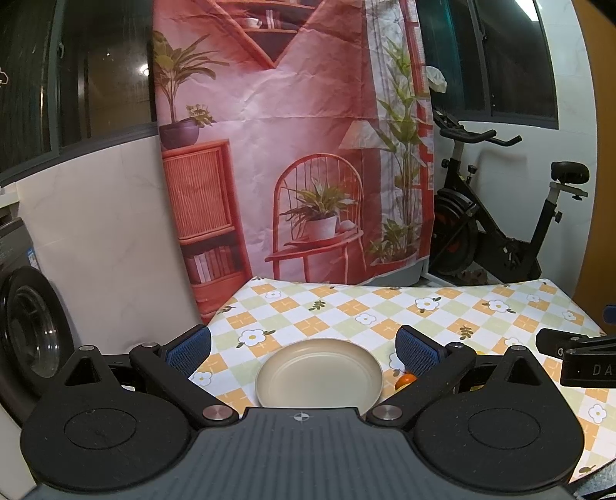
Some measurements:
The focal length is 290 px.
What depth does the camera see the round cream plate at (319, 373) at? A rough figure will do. 45 centimetres from the camera.
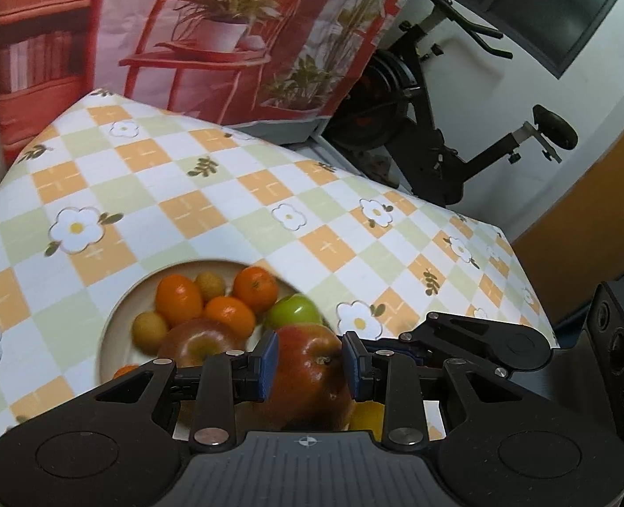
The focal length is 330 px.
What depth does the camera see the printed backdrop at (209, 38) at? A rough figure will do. 64 centimetres from the camera.
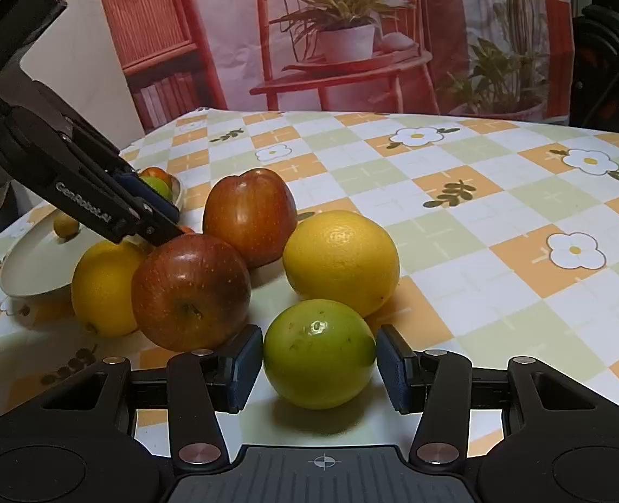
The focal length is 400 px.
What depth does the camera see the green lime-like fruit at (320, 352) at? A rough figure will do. 13 centimetres from the camera.
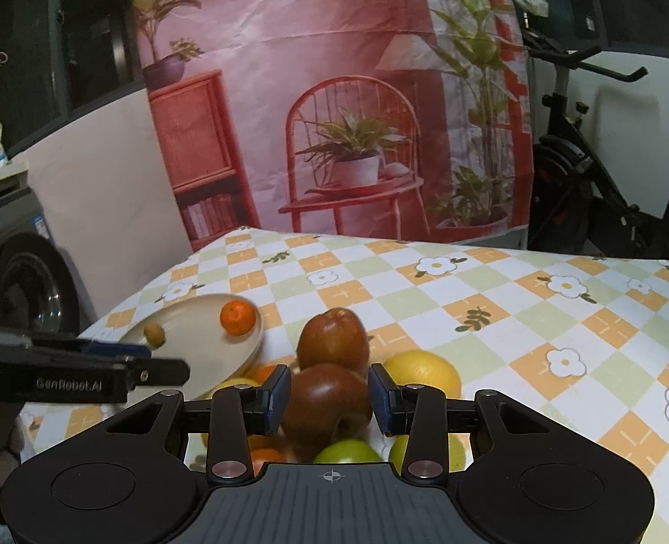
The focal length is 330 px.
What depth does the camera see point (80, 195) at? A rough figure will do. 99 centimetres from the camera.
